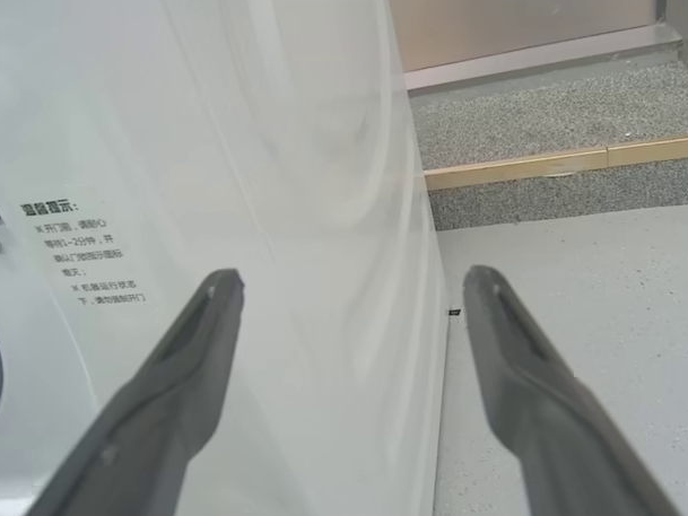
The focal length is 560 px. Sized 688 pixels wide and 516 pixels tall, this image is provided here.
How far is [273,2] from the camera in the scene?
27.6 centimetres

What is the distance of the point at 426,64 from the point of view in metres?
1.112

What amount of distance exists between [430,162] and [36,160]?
775mm

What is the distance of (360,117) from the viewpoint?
41.2 cm

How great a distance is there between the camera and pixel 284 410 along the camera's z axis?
0.269 m

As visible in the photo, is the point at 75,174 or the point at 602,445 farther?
the point at 75,174

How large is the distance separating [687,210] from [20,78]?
899 mm

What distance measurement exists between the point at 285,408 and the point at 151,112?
0.151m

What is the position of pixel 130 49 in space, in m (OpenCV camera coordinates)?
(-0.069, -0.067, 0.174)

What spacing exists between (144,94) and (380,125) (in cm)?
30.8

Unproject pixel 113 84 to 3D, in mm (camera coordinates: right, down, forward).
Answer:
(-71, -54, 168)

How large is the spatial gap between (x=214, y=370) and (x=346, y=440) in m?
0.272

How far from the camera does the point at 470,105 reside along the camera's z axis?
3.361ft

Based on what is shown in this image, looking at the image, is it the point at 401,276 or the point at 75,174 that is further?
the point at 401,276

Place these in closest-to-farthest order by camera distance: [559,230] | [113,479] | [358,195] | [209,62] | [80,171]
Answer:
1. [113,479]
2. [80,171]
3. [209,62]
4. [358,195]
5. [559,230]

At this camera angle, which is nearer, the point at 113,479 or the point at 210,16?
the point at 113,479

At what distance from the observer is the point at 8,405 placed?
329 millimetres

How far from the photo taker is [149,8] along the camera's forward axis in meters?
0.181

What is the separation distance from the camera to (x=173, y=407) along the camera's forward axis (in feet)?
0.262

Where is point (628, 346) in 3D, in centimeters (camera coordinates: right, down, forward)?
(33.8, 10.5, 66.9)

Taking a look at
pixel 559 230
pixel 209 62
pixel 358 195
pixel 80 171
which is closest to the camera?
pixel 80 171

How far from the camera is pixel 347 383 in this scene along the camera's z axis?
35.1 centimetres

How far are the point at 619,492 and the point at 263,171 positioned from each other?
0.213 m
